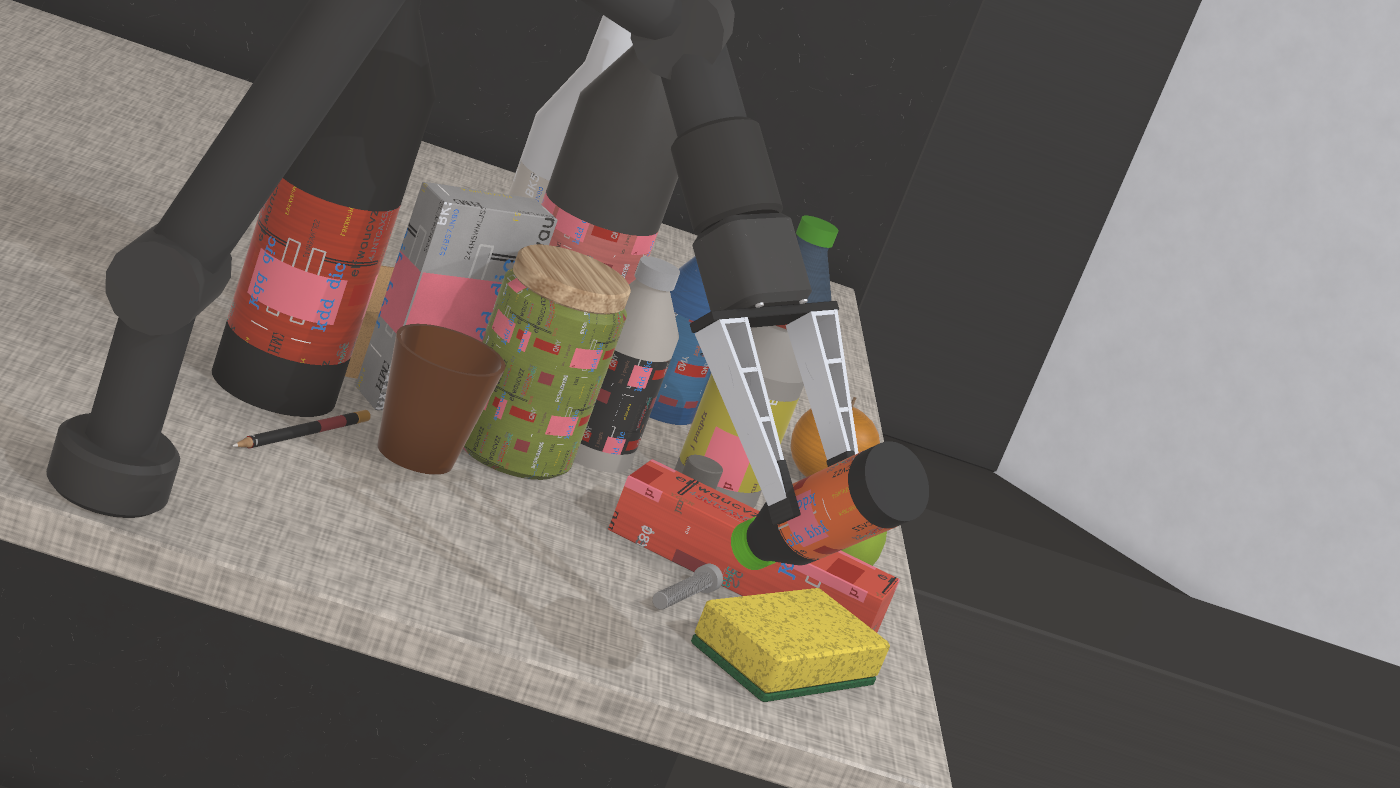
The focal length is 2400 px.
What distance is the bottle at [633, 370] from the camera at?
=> approximately 170 cm
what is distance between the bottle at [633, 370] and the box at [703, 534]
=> approximately 15 cm
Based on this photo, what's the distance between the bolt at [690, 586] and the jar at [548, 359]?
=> approximately 19 cm
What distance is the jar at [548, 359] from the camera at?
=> approximately 163 cm
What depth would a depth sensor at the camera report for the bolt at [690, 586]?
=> approximately 157 cm
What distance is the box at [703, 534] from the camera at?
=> approximately 162 cm
